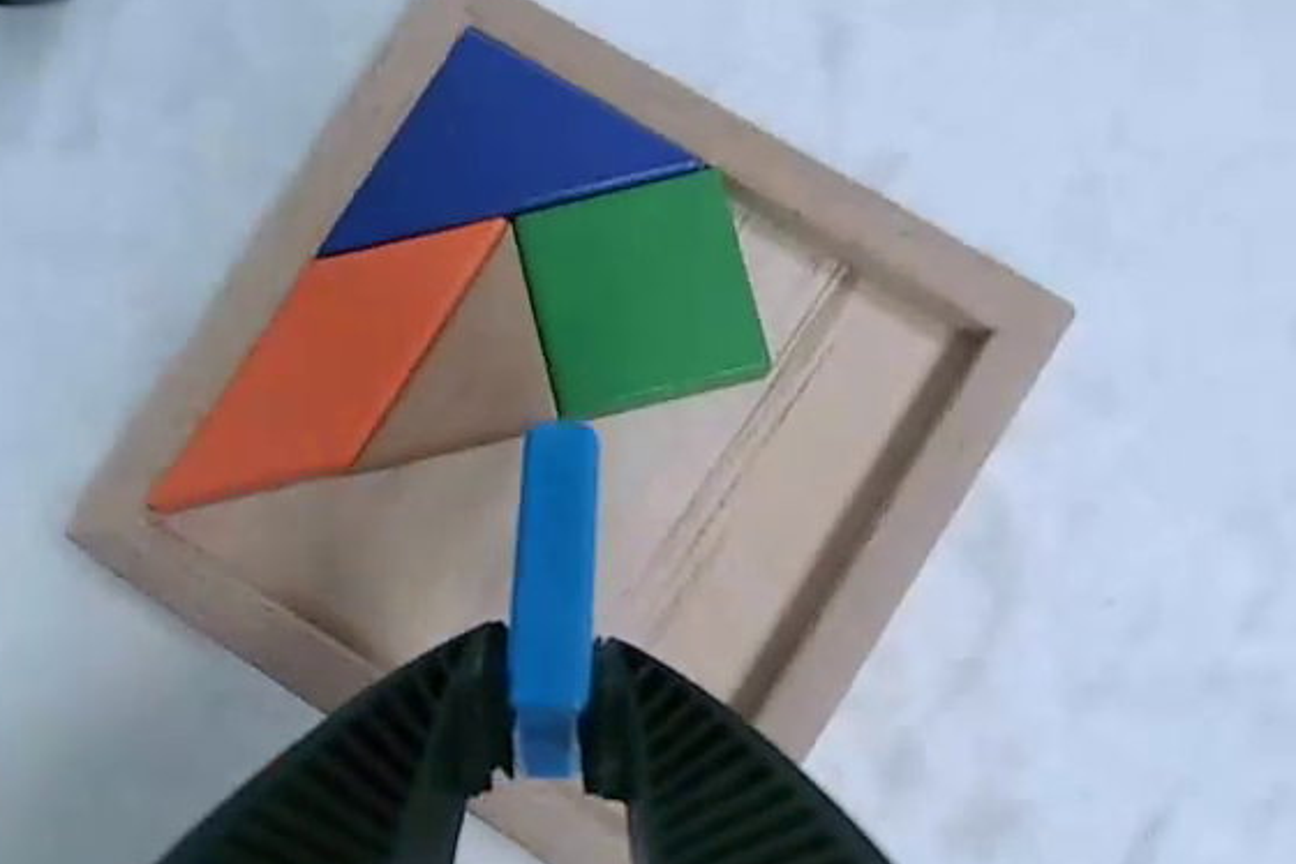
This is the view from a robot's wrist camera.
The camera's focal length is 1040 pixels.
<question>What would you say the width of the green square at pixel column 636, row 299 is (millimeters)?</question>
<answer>37 mm</answer>
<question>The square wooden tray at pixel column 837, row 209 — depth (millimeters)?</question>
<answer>184 mm</answer>
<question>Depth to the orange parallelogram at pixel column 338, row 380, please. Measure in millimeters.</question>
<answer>182 mm</answer>
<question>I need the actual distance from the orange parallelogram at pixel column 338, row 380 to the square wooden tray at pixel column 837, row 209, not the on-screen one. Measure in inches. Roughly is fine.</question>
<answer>4 in</answer>
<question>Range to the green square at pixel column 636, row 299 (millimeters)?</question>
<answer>180 mm</answer>
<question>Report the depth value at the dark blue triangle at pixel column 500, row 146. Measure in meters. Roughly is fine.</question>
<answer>0.18 m</answer>
